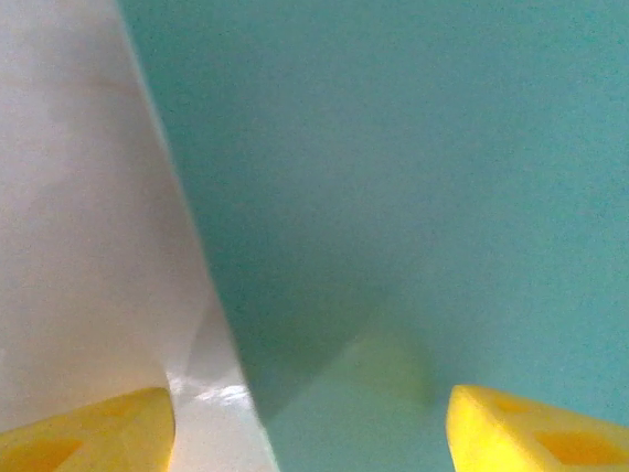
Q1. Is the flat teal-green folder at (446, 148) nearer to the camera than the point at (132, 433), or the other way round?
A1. the point at (132, 433)

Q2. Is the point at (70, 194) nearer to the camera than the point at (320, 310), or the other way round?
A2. the point at (70, 194)

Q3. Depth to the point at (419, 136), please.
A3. 9.5 centimetres

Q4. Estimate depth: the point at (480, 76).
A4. 9.5 centimetres

